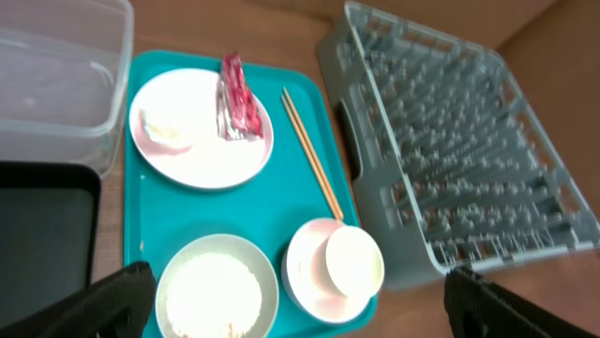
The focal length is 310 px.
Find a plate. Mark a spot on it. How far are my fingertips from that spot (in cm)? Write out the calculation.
Where the fingertips would meet: at (297, 278), depth ~ 9.5 cm
Plate: at (216, 164), depth ~ 40.5 cm
Forward = object depth - fingertip depth = 40.5 - 9.5 = 31.0 cm
Right of the fingertips ~ -11.2 cm
Down from the fingertips ~ -4.1 cm
Total distance = sqrt(forward**2 + right**2 + down**2) = sqrt(31.0**2 + (-11.2)**2 + (-4.1)**2) = 33.2 cm
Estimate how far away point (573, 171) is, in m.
0.776
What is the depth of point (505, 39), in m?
0.879
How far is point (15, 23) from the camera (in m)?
0.341
